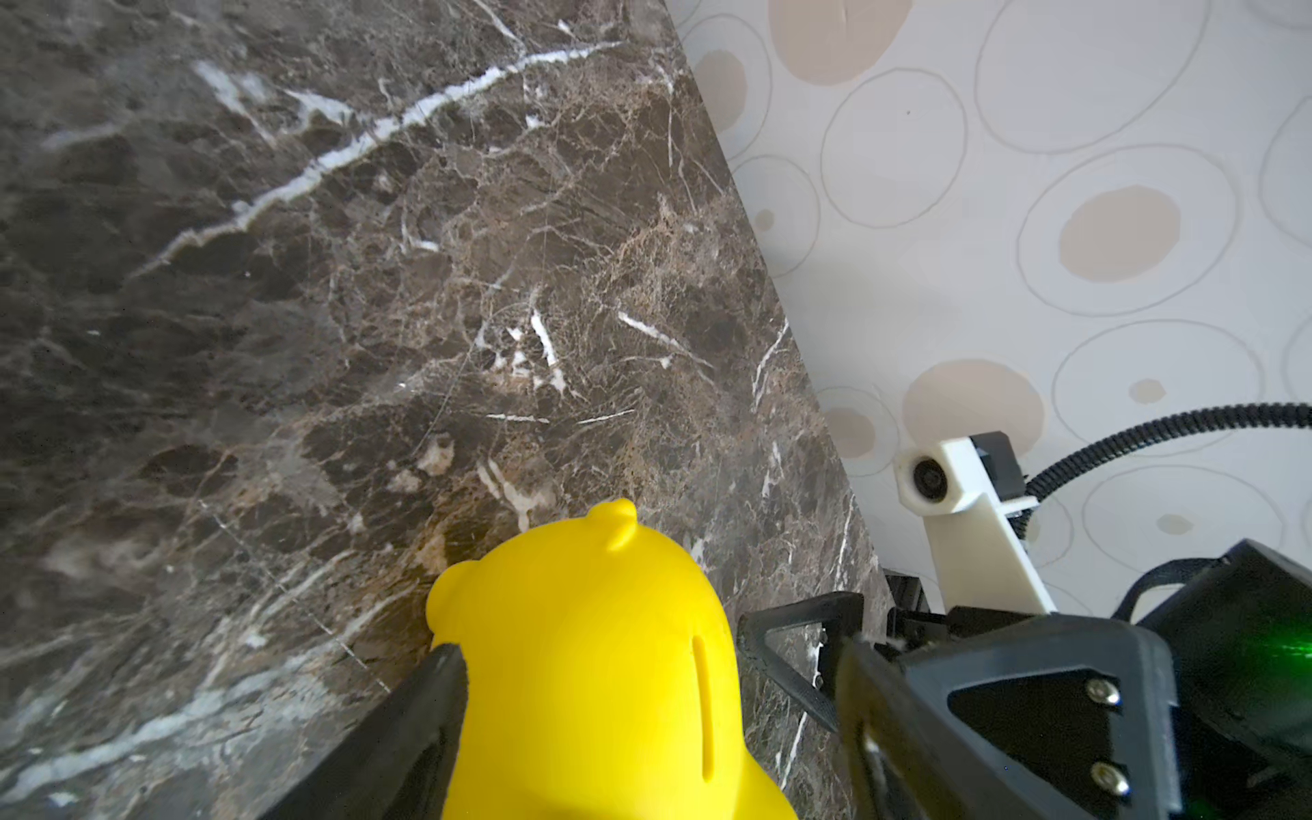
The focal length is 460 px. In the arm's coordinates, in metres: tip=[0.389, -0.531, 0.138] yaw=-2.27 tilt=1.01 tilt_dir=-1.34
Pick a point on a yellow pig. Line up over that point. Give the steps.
Yellow pig: at (603, 661)
Spot straight below the gripper: (555, 645)
Offset right in the image ≈ 0.010 m
Offset up in the image ≈ -0.004 m
Image right, in the arm's axes = (cos(yaw), sin(yaw)) = (cos(-2.27), sin(-2.27)) = (-0.644, -0.765)
Image up, in the arm's axes = (-sin(yaw), cos(yaw)) = (0.765, -0.644)
Move = offset right × image right + offset up × image up = 0.010 × (-0.644, -0.765) + (-0.004) × (0.765, -0.644) = (-0.010, -0.005) m
New position = tip + move = (0.389, -0.531) + (-0.010, -0.005) = (0.379, -0.536) m
Length of the move = √((-0.010)² + (-0.005)²) = 0.011 m
Lined up before the move (within 0.02 m)? 0.011 < 0.02, so yes
